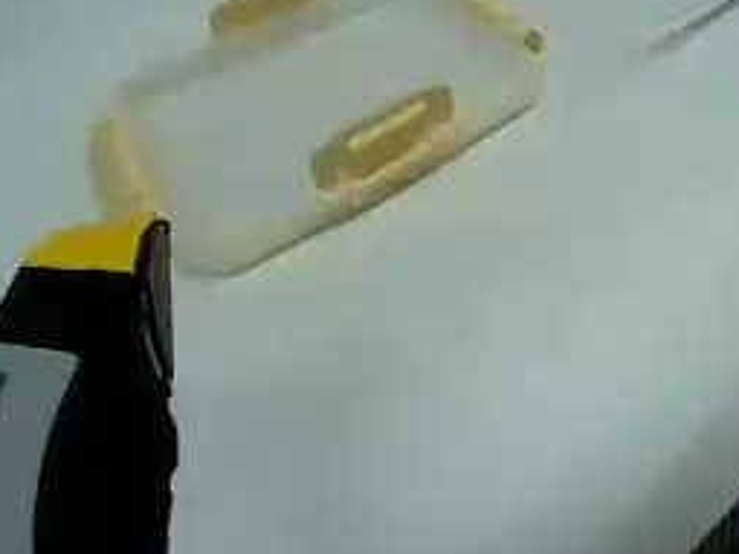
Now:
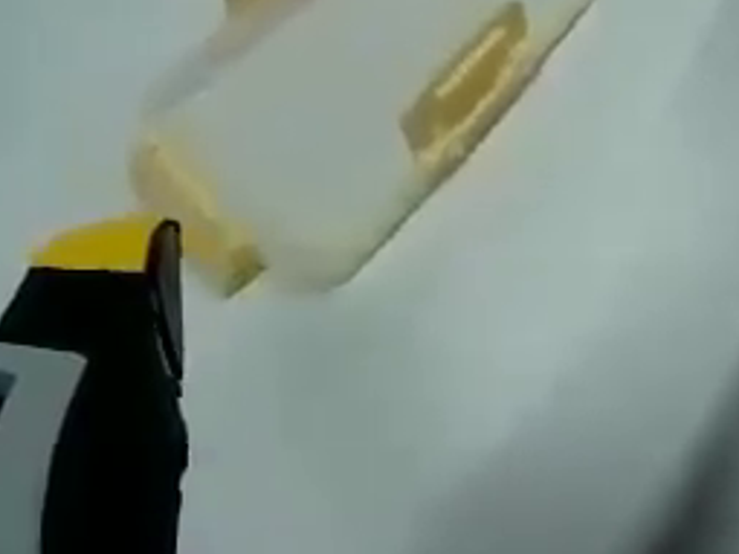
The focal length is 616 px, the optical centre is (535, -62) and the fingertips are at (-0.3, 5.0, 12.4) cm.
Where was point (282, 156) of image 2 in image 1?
[213, 164]
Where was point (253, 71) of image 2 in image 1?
[216, 92]
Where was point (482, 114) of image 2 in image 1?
[390, 176]
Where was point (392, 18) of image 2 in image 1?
[345, 78]
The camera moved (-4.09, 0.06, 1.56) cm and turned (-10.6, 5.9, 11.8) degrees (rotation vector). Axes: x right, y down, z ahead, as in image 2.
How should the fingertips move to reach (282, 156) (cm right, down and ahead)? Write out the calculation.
Match in image 1: (213, 164)
Lens distortion: too large to triangulate
Estimated depth ≈ 18.5 cm
Right of the camera ≈ -8.5 cm
Down from the camera ≈ 7.3 cm
From the fingertips = (right, down, depth) - fingertips = (-8.5, 7.3, 18.5) - (-0.3, 5.0, 12.4) = (-8.2, 2.3, 6.1) cm
Would the fingertips close on that exact spot? no
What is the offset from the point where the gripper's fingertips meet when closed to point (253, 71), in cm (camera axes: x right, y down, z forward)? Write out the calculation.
Match in image 1: (216, 92)
Lens distortion: too large to triangulate
Estimated depth ≈ 21.2 cm
Right of the camera ≈ -10.7 cm
Down from the camera ≈ 5.0 cm
From the fingertips = (right, down, depth) - fingertips = (-10.7, 5.0, 21.2) - (-0.3, 5.0, 12.4) = (-10.4, 0.0, 8.8) cm
Would the fingertips close on that exact spot? no
